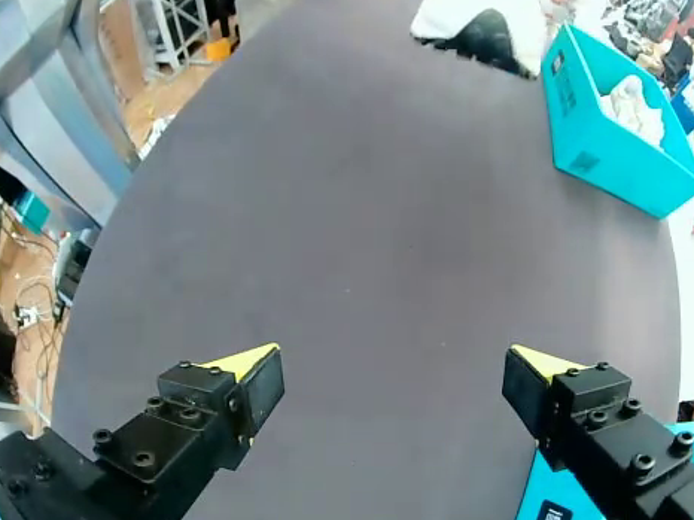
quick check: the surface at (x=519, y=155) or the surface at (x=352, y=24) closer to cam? surface at (x=519, y=155)
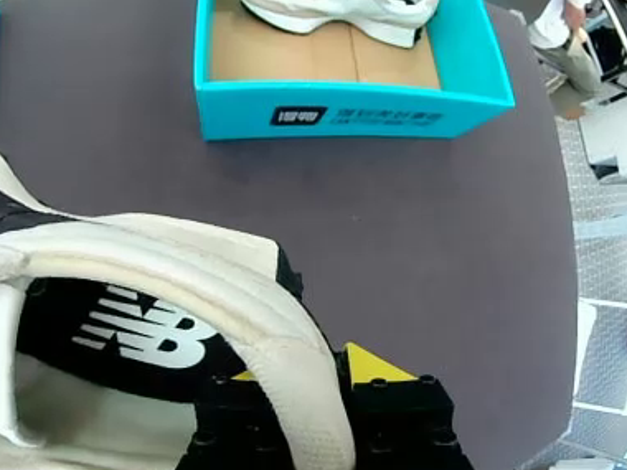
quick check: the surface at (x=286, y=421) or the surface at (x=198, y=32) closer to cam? surface at (x=286, y=421)
